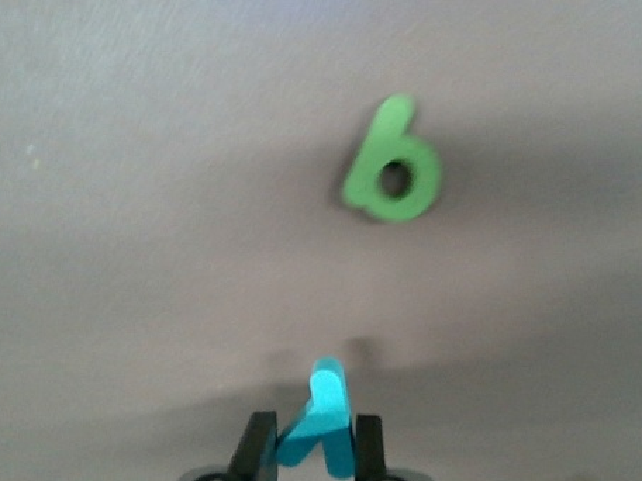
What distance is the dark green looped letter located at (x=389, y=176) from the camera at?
Roughly 16.0 cm from the viewpoint.

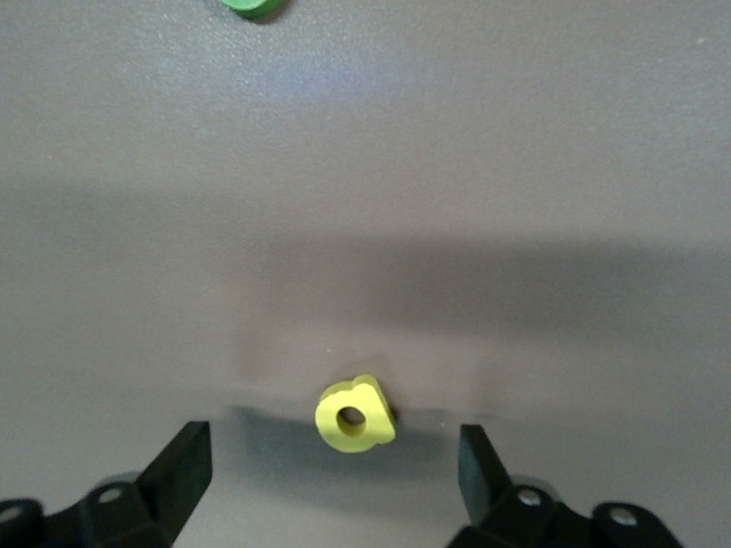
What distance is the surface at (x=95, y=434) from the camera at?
Roughly 17.1 cm from the viewpoint.

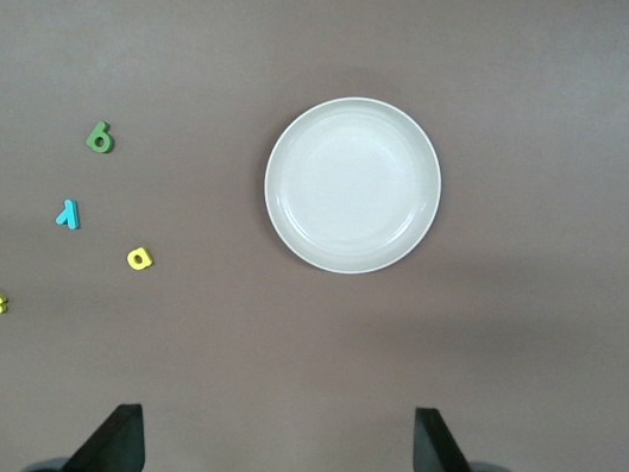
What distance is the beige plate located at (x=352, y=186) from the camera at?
Roughly 54.1 cm from the viewpoint.

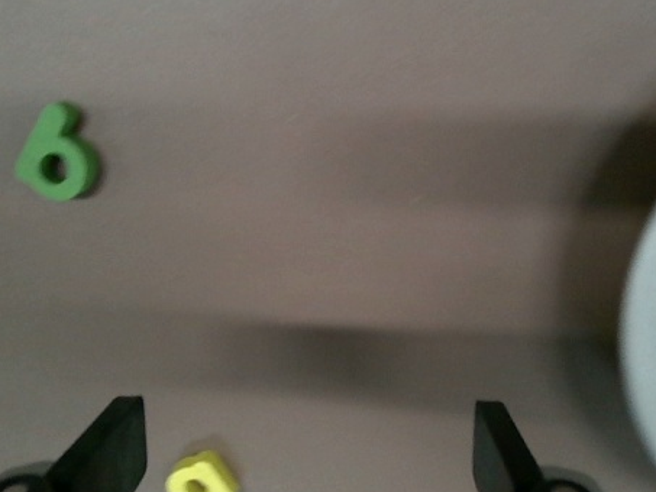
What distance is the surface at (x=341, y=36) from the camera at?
Roughly 17.8 cm from the viewpoint.

